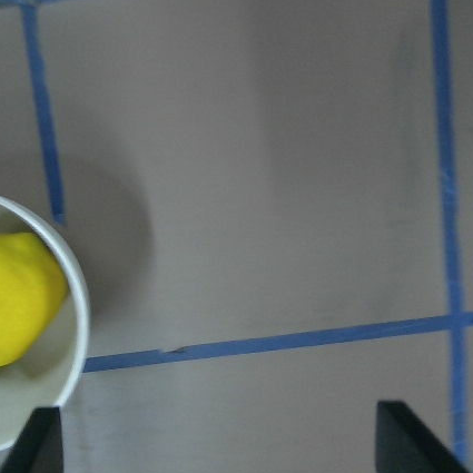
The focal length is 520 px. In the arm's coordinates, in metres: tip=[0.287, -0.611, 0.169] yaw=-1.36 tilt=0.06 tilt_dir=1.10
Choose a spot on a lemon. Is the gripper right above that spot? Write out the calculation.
Lemon: pixel (2, 295)
Going straight down, the gripper lands at: (211, 301)
Offset right in the image ~ -0.119 m
Offset up in the image ~ 0.014 m
Image right, in the arm's axes = (cos(yaw), sin(yaw)) = (cos(-1.36), sin(-1.36)) = (0.209, -0.978)
Image up, in the arm's axes = (-sin(yaw), cos(yaw)) = (0.978, 0.209)
Move = offset right * image right + offset up * image up = -0.119 * (0.209, -0.978) + 0.014 * (0.978, 0.209) = (-0.011, 0.119) m
Target = tip + move = (0.287, -0.611) + (-0.011, 0.119) = (0.276, -0.492) m
Distance to move = sqrt((-0.011)**2 + 0.119**2) = 0.120 m
Lined up (within 0.02 m)? 0.120 >= 0.02, so no
